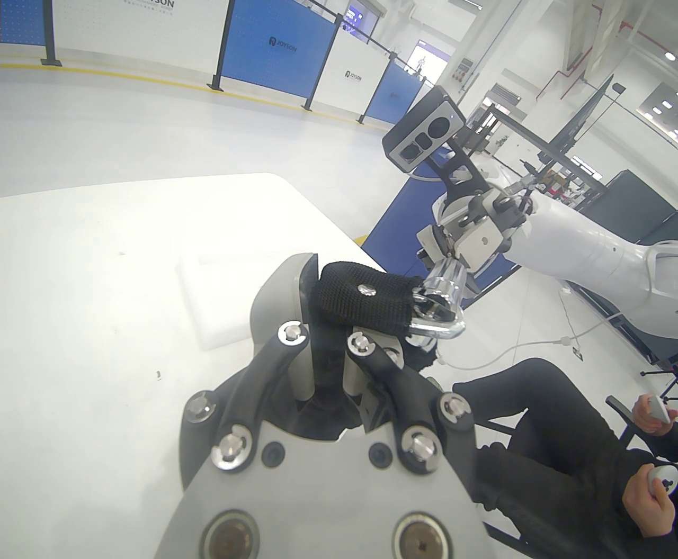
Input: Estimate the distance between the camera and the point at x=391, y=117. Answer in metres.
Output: 5.13 metres
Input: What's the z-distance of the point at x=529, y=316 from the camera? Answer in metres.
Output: 2.59 metres
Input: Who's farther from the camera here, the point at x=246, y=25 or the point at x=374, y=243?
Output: the point at x=246, y=25
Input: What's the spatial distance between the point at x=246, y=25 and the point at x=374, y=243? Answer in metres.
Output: 2.93 metres
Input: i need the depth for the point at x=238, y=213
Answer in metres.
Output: 0.57 metres
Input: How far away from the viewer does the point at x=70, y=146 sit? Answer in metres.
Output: 1.35 metres
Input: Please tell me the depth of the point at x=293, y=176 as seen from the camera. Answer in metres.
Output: 2.31 metres
